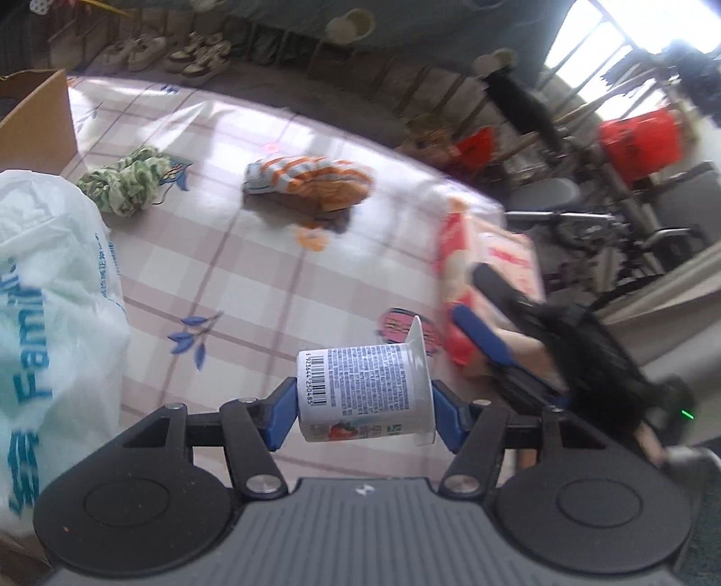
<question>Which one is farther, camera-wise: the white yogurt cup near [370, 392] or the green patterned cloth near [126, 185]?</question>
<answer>The green patterned cloth</answer>
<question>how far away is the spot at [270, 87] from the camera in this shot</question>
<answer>105.1cm</answer>
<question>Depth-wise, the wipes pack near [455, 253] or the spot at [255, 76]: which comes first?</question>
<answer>The wipes pack near [455, 253]</answer>
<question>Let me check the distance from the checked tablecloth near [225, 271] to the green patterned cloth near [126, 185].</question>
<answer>12.0cm</answer>
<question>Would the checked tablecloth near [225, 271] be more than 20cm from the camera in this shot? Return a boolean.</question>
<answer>True</answer>
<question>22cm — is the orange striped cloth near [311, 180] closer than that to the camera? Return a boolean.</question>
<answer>False</answer>
